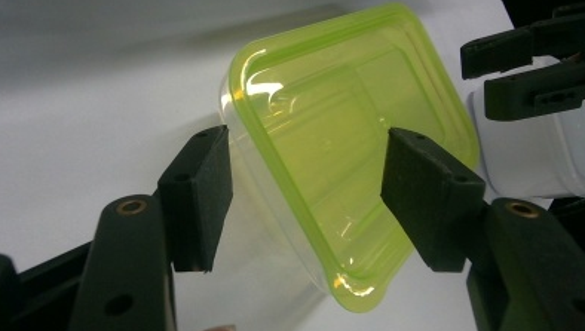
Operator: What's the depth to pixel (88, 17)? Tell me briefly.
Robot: Measured from the camera, pixel (88, 17) is 13.4 centimeters away.
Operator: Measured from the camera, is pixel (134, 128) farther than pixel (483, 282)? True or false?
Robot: True
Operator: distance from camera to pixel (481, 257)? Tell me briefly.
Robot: The picture puts pixel (481, 257) at a depth of 7.7 centimeters.
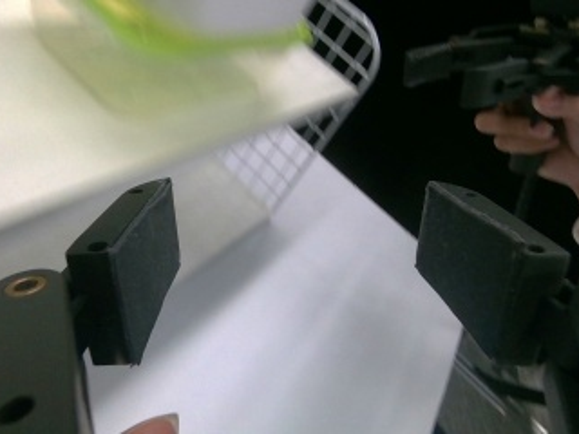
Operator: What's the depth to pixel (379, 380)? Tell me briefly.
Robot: Measured from the camera, pixel (379, 380) is 41.3 centimeters away.
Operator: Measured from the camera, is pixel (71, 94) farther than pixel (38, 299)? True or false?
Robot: True
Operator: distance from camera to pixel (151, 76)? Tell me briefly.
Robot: The picture puts pixel (151, 76) at a depth of 19.2 centimeters.
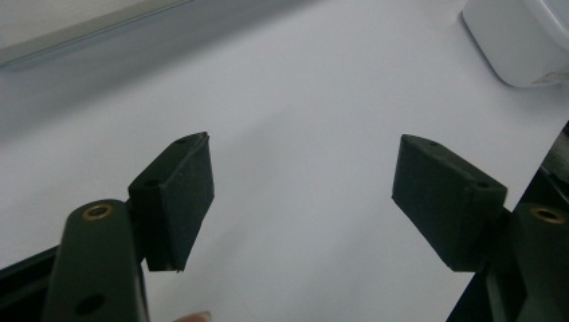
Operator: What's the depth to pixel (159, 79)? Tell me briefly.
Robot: Measured from the camera, pixel (159, 79) is 19.5 centimeters away.
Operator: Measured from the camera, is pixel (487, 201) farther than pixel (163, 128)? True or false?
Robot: False
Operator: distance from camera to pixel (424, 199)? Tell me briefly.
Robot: The picture puts pixel (424, 199) at a depth of 9.3 centimeters.
